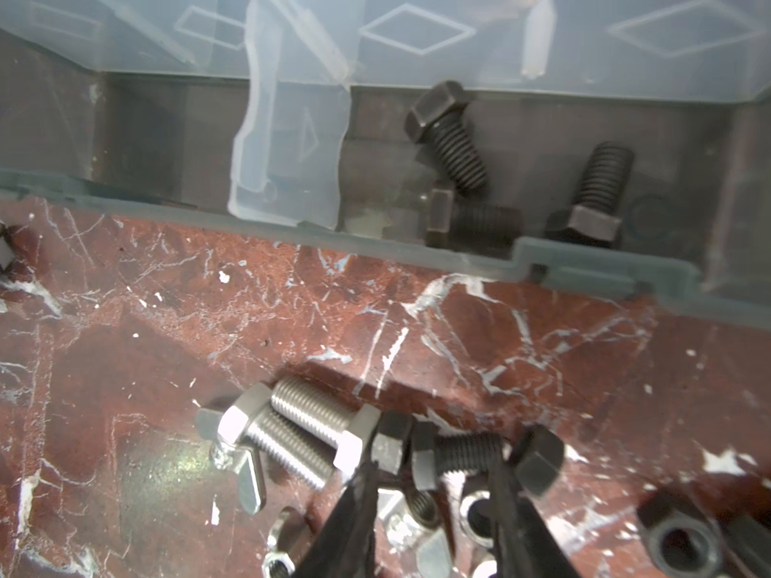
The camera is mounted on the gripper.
- If the black hex nut at (x=680, y=540) were pushed to the right in the image, would it end up nearer the photo's centre?
- No.
- A curtain drawn sideways across the camera's view hides the black hex-head bolt at (x=433, y=119) sooner than the black hex nut at (x=680, y=540). Was it drawn from the right or left?
- Left.
